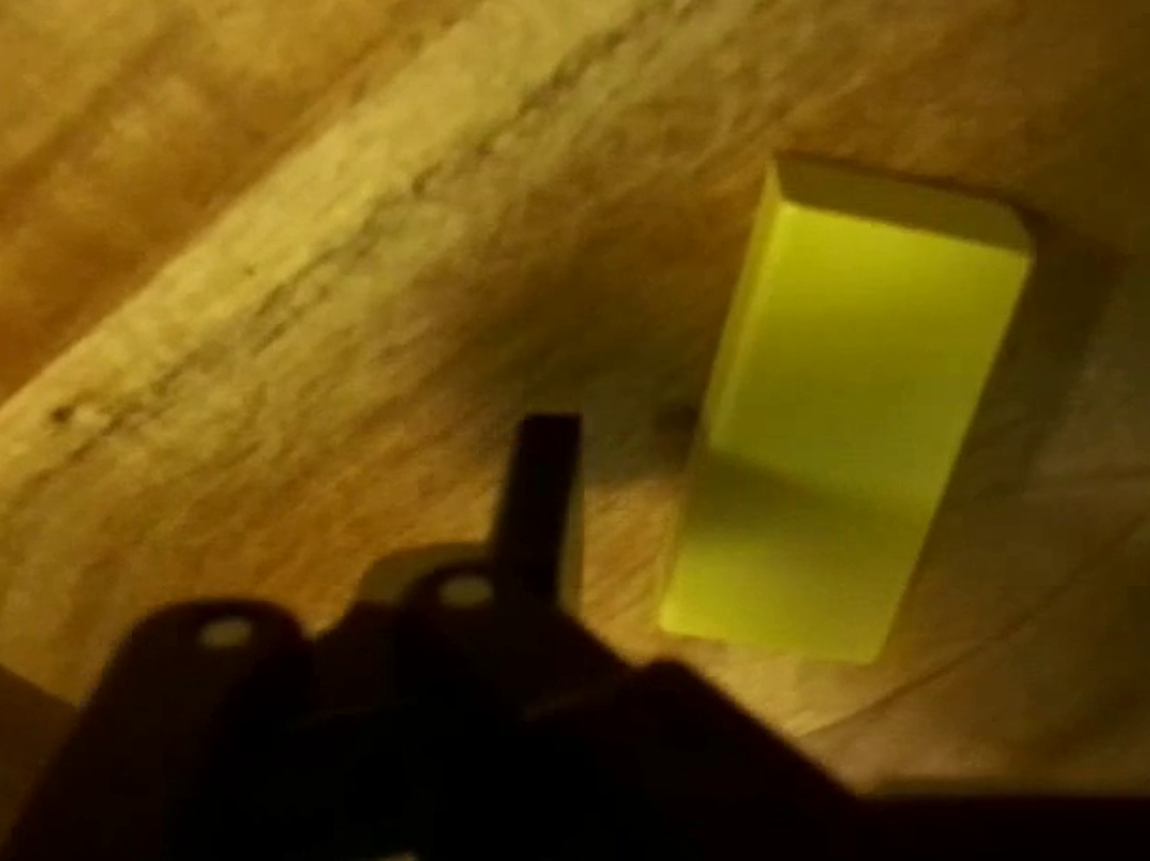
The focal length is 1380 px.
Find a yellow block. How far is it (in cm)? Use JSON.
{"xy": [851, 404], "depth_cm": 15.7}
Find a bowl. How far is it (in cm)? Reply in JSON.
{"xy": [191, 123], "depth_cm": 15.1}
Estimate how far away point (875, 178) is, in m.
0.156
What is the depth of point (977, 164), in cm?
15.8
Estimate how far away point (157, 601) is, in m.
0.181
